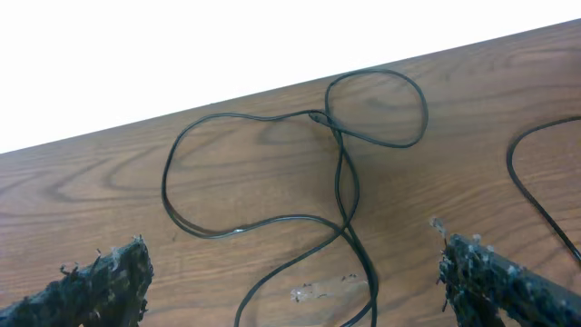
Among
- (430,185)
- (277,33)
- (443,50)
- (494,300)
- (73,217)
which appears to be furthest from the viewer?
(443,50)

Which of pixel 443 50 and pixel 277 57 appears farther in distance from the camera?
pixel 443 50

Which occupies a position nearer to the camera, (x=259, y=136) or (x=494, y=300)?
(x=494, y=300)

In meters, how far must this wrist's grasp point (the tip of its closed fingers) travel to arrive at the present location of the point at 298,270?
0.247

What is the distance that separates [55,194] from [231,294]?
32.3 cm

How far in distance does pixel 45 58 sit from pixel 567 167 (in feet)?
2.118

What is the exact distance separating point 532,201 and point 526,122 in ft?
0.372

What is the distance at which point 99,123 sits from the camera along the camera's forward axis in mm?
479

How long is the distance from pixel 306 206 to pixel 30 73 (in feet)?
1.322

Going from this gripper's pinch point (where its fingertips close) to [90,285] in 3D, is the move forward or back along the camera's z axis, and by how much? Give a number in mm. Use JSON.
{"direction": "back", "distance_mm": 24}

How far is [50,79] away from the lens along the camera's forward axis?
398 millimetres

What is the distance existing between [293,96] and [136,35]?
225mm

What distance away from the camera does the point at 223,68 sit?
42.1cm

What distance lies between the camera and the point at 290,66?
1.417ft

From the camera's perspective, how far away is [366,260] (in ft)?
1.041

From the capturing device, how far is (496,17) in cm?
41.6

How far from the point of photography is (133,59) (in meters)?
0.389

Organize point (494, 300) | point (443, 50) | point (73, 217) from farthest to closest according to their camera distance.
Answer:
point (443, 50) → point (73, 217) → point (494, 300)

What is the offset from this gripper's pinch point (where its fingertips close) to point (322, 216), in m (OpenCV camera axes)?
(0.042, 0.030, 0.258)

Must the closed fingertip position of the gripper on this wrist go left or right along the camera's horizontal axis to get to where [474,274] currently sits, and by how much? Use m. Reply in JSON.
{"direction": "right", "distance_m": 0.047}

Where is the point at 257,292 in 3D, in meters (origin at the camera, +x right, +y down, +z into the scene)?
(-0.033, 0.142, 0.322)

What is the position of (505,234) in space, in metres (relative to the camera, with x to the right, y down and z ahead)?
(0.231, 0.077, 0.310)

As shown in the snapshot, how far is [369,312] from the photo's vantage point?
0.293 m

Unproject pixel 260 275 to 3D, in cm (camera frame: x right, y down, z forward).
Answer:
(-3.0, 12.7, 33.0)

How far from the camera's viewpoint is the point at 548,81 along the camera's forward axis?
398 mm

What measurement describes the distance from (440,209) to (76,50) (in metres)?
0.483

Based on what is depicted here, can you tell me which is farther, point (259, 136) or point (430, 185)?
point (259, 136)
